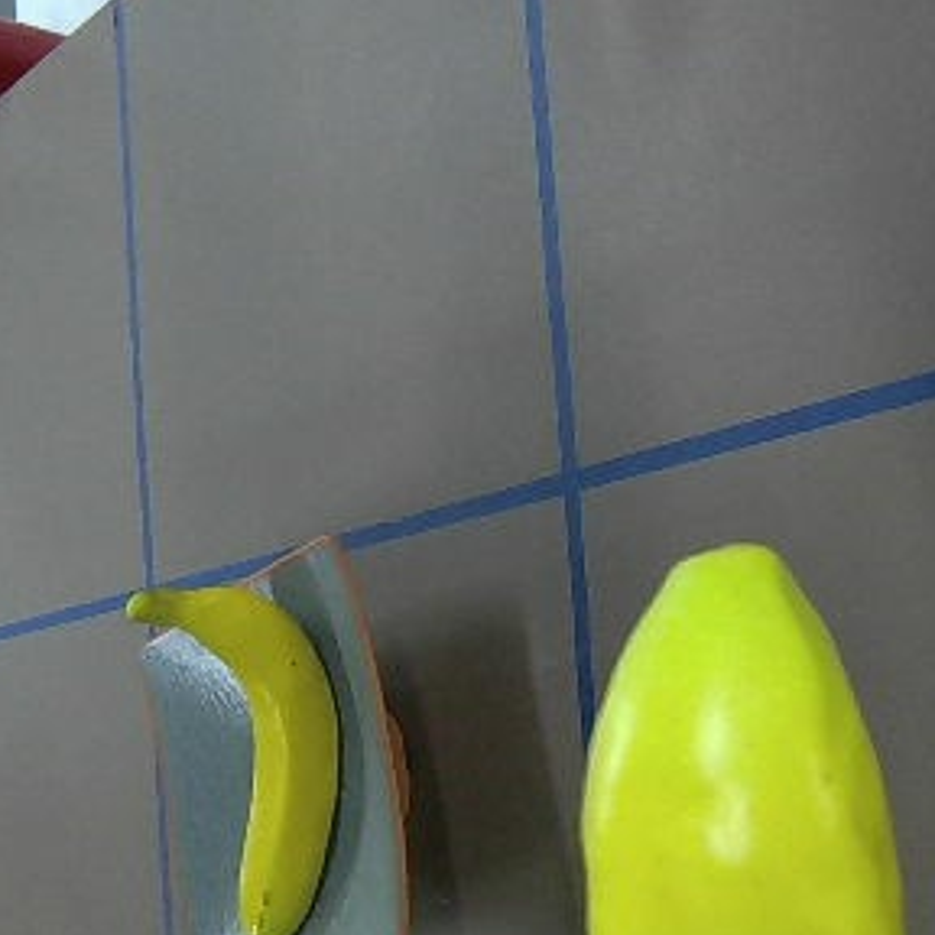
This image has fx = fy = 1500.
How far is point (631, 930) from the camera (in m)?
0.154
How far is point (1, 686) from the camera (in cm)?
113.8
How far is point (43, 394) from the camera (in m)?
1.081
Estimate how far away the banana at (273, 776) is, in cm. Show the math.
True size ≈ 16.1 cm
Endpoints: (207, 589), (316, 895)
Size in pixels = √((316 - 207)² + (895 - 589)²) = 325 px
Depth = focal length · true size / size in pixels = 1500 · 16.1 / 325 = 74.3 cm
